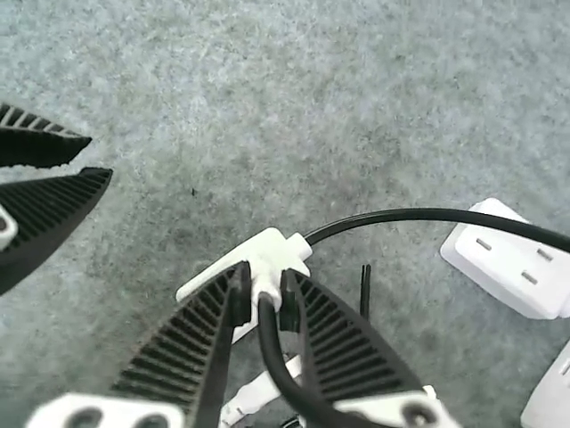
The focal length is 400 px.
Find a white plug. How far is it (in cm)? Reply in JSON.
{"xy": [523, 272], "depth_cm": 15.9}
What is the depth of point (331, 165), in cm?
18.4
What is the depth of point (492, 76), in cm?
20.1
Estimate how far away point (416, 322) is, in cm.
17.1
